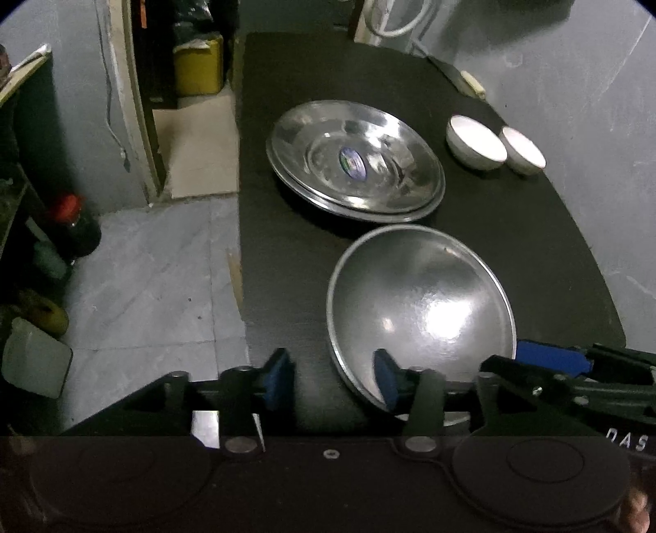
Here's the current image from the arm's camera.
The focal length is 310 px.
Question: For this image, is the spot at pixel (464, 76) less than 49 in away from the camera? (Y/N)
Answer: Y.

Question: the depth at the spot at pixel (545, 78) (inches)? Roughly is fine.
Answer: About 14 in.

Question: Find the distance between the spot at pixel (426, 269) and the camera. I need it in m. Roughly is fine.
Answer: About 0.19 m.

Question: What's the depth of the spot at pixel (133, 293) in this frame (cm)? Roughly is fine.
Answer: About 90 cm.

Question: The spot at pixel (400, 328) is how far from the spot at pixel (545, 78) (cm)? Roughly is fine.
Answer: About 53 cm.

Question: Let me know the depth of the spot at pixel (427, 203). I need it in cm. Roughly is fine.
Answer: About 24 cm.

